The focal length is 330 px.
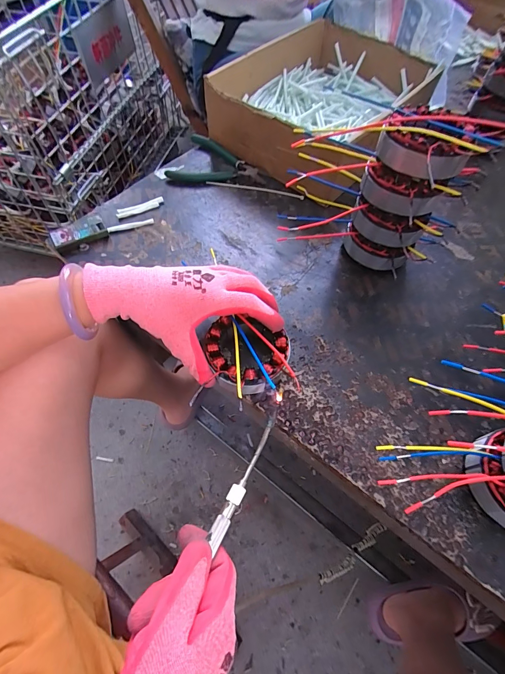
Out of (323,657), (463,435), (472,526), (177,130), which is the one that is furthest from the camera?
(177,130)

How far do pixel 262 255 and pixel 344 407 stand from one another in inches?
8.85

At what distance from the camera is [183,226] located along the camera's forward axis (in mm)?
464

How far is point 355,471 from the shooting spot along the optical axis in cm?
30.5

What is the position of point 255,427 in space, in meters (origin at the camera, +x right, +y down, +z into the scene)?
(0.007, 0.248, 0.876)

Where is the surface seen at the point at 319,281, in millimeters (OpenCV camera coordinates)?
(86, -69, 427)

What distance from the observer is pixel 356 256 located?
431 mm

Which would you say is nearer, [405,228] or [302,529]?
[405,228]

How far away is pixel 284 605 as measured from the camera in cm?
67.7

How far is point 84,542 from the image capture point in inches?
14.22

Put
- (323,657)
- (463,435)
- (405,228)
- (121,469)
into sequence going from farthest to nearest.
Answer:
(121,469) → (323,657) → (405,228) → (463,435)

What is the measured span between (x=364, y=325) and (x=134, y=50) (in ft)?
3.857

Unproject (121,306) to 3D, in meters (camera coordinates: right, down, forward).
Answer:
(-0.114, -0.026, 0.287)

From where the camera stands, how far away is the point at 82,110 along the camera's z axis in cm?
98.5

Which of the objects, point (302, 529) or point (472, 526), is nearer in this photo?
point (472, 526)

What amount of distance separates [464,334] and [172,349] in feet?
1.113

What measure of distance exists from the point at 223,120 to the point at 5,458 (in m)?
0.521

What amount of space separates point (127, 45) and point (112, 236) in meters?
0.918

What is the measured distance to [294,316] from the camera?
0.396 m

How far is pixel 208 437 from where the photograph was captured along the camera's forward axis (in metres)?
0.858

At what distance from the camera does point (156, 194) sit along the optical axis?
1.618 feet

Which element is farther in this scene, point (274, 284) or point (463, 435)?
point (274, 284)

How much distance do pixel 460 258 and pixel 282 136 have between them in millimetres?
296
